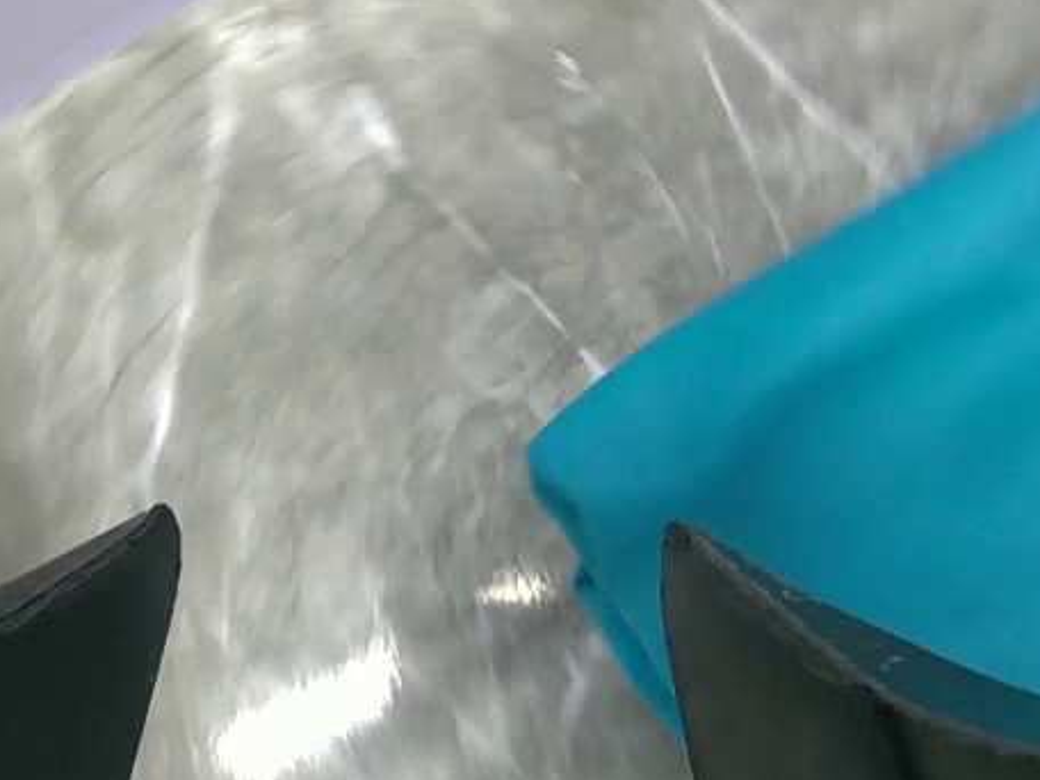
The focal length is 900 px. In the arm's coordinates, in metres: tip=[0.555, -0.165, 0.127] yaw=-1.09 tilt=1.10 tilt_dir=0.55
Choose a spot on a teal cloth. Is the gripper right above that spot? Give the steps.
Teal cloth: pixel (924, 420)
Where the gripper would land: (479, 573)
Offset right in the picture ~ 0.111 m
Offset up in the picture ~ 0.036 m
Picture right, in the arm's axes = (cos(yaw), sin(yaw)) = (cos(-1.09), sin(-1.09)) = (0.462, -0.887)
Picture up, in the arm's axes = (-sin(yaw), cos(yaw)) = (0.887, 0.462)
Move = offset right * picture right + offset up * picture up = 0.111 * (0.462, -0.887) + 0.036 * (0.887, 0.462) = (0.083, -0.082) m
Target = tip + move = (0.555, -0.165) + (0.083, -0.082) = (0.638, -0.247) m
Length of the move = sqrt(0.083**2 + (-0.082)**2) = 0.117 m
Lined up (within 0.02 m)? 0.117 >= 0.02, so no
